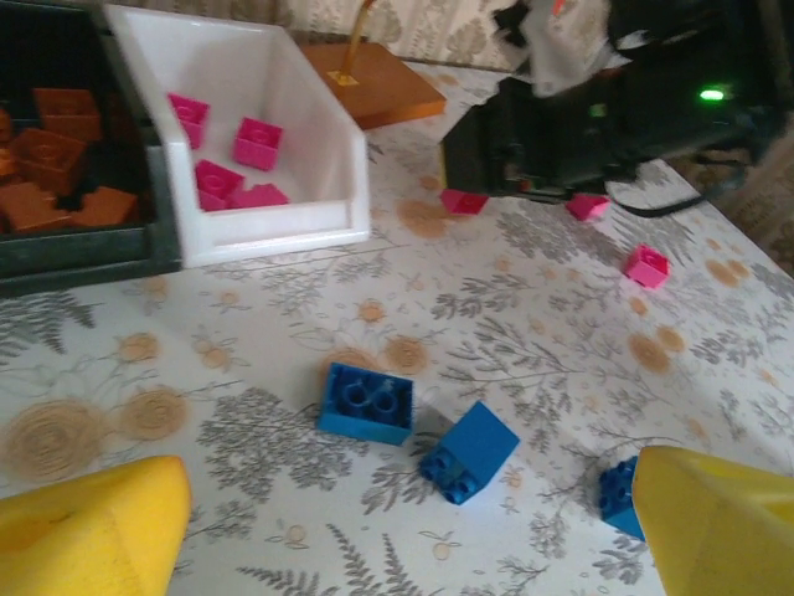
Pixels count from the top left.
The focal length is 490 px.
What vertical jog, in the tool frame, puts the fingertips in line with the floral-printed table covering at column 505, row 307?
The gripper should go 9.8 cm down.

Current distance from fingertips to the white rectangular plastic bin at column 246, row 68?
It's 37.0 cm.

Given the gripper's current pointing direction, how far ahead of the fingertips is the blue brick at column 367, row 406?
About 13.8 cm along the axis.

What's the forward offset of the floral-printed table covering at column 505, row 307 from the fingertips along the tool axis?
Close to 26.5 cm.

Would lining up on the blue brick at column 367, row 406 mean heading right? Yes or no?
no

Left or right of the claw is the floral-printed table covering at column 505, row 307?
Right!

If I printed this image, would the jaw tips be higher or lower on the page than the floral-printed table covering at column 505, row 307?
In the image, the jaw tips appear lower than the floral-printed table covering at column 505, row 307.

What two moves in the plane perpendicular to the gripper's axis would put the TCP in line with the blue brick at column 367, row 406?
In the gripper's own frame, pointing the fingers straight at the blue brick at column 367, row 406 calls for a shift of 2.0 cm left and 9.3 cm down.

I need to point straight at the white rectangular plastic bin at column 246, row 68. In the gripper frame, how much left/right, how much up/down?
It's 12.3 cm left and 7.0 cm up in the gripper's frame.

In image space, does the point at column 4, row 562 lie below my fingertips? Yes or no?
Yes.

